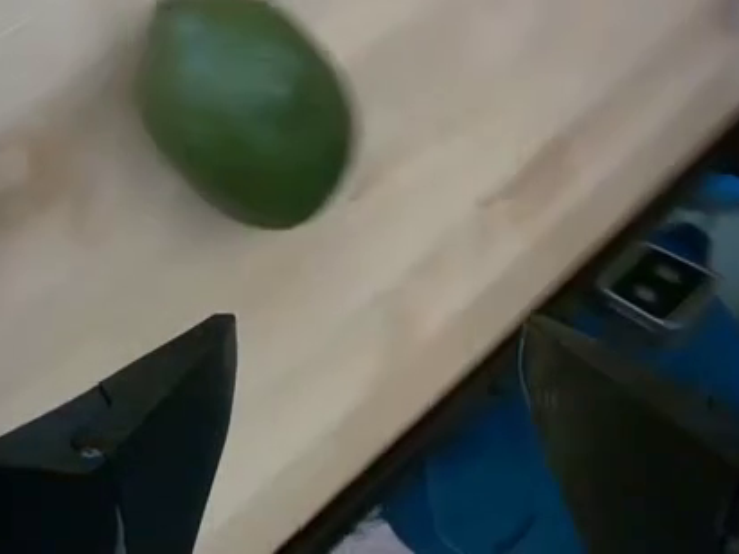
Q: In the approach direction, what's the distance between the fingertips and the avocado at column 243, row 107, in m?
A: 0.046 meters.
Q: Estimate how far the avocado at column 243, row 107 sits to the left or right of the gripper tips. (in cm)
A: Left: 2.5 centimeters.
